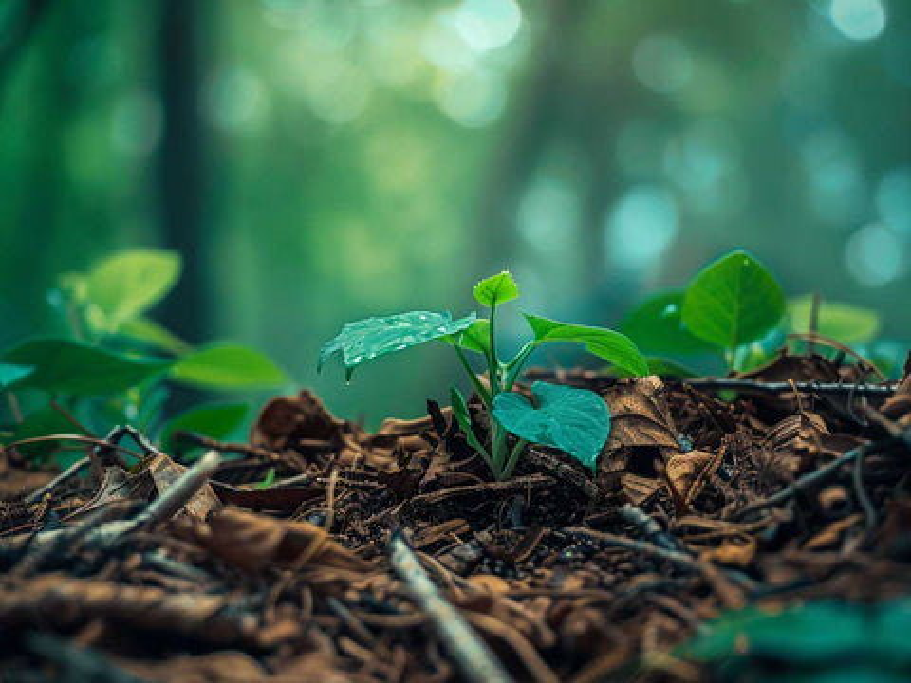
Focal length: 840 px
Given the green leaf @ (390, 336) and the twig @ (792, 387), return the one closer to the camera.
The green leaf
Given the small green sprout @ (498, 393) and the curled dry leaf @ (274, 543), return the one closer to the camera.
The curled dry leaf
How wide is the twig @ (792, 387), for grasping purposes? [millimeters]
3 millimeters
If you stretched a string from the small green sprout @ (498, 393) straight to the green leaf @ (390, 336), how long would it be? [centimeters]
4 centimeters
